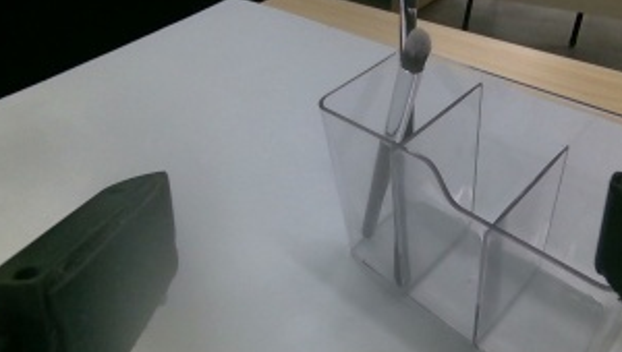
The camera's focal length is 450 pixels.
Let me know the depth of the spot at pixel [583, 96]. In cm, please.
34.9 centimetres.
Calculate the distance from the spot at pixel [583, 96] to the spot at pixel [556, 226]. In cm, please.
20.9 centimetres.
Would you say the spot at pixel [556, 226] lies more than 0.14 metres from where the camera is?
Yes.
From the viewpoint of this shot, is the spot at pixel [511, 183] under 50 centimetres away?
Yes.
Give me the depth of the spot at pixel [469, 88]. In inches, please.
7.6 inches.
